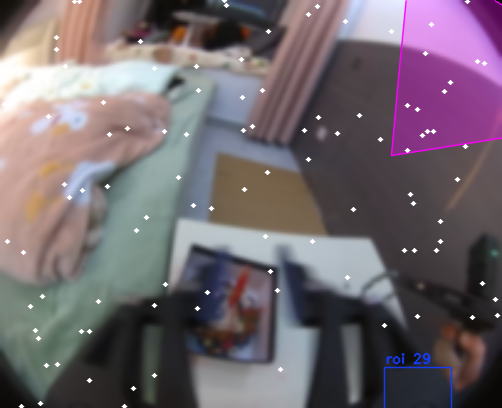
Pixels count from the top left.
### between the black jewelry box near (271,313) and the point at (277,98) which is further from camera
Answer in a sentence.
The point at (277,98) is more distant.

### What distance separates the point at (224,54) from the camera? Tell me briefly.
Somewhere near 130.9cm.

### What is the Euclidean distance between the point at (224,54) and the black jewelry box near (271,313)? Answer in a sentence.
It comes to 182.0cm.

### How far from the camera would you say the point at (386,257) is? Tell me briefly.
About 66.4cm from the camera.

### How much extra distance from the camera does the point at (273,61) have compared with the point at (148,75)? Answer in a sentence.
The point at (273,61) is farther by 67.1cm.

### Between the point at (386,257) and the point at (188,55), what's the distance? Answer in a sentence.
The distance is about 186.4cm.

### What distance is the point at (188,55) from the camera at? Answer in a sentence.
It's 117.3cm away.

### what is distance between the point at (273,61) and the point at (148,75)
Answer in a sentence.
The distance is about 107.6cm.

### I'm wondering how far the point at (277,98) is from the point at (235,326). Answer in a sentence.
I get 156.0cm.

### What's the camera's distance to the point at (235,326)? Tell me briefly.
Roughly 17.5cm from the viewpoint.

